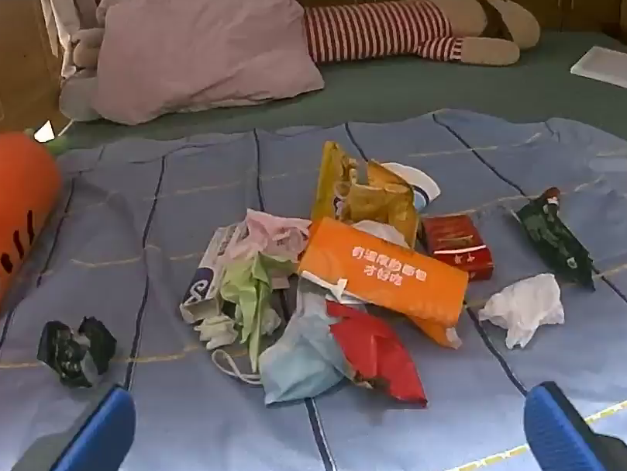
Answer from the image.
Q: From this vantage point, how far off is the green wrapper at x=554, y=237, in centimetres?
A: roughly 45.7cm
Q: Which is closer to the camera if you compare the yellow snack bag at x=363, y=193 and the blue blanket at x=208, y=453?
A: the blue blanket
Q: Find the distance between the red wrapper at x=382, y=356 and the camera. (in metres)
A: roughly 0.343m
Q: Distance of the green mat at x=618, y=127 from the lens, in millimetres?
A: roughly 759mm
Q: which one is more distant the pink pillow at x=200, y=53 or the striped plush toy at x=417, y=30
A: the striped plush toy
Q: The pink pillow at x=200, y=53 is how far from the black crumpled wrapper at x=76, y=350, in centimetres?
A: roughly 74.8cm
